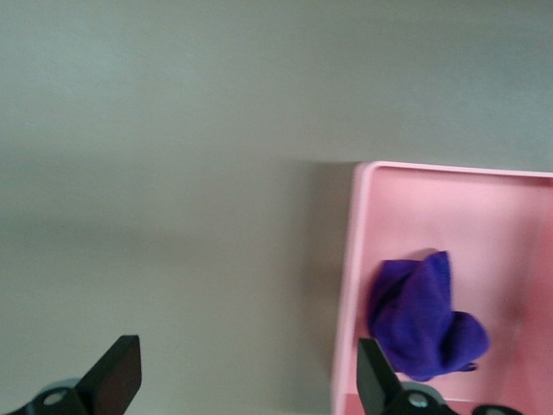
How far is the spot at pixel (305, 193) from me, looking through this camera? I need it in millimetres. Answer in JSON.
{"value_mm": 428}
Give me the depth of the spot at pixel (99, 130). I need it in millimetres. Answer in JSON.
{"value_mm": 421}
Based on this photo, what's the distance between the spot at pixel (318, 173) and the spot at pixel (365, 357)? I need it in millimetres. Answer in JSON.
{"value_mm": 305}
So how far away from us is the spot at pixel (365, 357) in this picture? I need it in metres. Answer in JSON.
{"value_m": 0.132}
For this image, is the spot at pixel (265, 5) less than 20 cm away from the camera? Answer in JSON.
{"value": false}
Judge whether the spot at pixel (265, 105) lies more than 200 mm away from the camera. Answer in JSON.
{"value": true}
